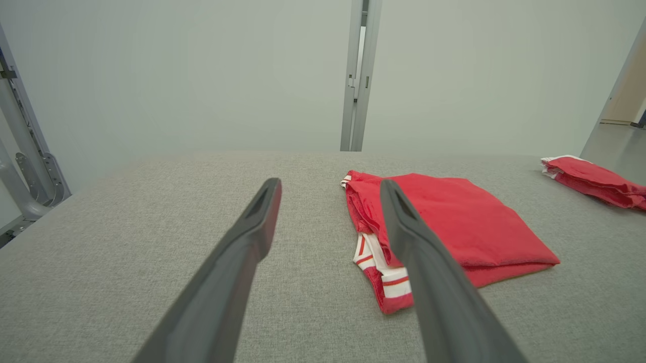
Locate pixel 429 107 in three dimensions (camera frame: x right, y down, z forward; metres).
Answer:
(0.368, -0.224, 0.840)

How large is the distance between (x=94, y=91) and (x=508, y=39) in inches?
51.67

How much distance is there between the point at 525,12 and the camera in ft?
2.390

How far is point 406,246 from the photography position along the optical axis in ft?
0.278

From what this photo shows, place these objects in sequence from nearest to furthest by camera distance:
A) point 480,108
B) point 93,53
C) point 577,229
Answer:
point 577,229 < point 93,53 < point 480,108

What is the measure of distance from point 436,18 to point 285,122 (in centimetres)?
55.8

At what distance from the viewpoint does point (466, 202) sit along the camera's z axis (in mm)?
320

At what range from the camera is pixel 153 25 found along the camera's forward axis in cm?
67.6

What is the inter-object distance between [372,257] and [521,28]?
93.1 cm

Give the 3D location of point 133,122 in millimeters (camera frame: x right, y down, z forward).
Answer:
(-618, -166, 790)

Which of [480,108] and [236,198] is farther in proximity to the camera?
[480,108]

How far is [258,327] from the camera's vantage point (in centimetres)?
20.8

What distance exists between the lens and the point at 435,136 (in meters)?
0.893

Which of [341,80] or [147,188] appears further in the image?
[341,80]

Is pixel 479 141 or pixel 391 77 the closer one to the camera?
pixel 391 77

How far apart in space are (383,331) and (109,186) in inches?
18.00

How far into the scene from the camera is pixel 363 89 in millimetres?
795

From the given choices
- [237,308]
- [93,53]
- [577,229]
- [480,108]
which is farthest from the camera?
[480,108]

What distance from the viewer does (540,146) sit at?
3.128 feet

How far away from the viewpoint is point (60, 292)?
0.722 ft

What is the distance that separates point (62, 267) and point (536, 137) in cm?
132.5

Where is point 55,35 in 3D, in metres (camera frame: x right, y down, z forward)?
(-0.767, -0.397, 0.657)

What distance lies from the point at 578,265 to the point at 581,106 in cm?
98.3
